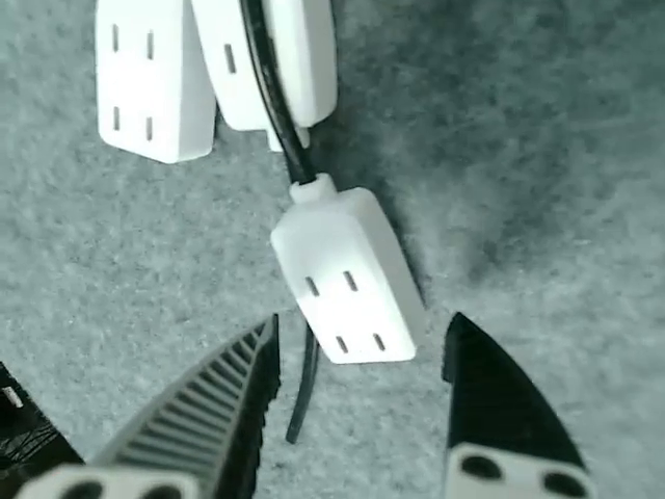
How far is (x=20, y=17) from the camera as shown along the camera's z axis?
170mm

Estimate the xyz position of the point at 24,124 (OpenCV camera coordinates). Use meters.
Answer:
(-0.125, -0.052, 0.192)

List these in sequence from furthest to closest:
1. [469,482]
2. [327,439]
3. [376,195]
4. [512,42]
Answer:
[327,439] > [376,195] > [512,42] > [469,482]

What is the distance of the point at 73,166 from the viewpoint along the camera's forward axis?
0.190 meters

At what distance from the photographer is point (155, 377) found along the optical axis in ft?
0.741

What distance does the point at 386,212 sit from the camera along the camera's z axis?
5.51 inches

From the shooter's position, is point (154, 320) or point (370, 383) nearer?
point (370, 383)

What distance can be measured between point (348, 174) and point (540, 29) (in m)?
0.060

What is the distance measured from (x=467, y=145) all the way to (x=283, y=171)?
57 millimetres

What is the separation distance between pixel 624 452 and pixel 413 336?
0.077m

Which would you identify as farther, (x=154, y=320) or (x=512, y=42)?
(x=154, y=320)

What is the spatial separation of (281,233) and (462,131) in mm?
54

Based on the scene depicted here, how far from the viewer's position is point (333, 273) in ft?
0.395

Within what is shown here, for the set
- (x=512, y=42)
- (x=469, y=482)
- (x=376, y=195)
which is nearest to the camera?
(x=469, y=482)

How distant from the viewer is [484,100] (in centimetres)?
11.7

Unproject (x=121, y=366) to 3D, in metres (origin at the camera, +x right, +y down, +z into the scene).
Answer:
(-0.104, 0.057, 0.235)

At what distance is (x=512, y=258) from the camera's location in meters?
0.130

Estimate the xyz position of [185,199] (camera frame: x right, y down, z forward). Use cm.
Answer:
(-5.3, -1.9, 17.2)

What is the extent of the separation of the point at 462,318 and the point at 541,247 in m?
0.030

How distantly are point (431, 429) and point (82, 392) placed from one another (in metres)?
0.198

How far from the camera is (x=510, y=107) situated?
11.5cm

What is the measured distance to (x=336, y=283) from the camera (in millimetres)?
121
